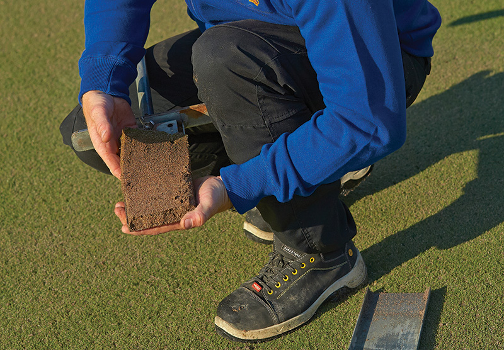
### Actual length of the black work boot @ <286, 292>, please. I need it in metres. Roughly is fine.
0.3 m.

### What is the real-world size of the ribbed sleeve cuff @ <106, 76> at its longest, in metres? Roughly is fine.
0.1 m.

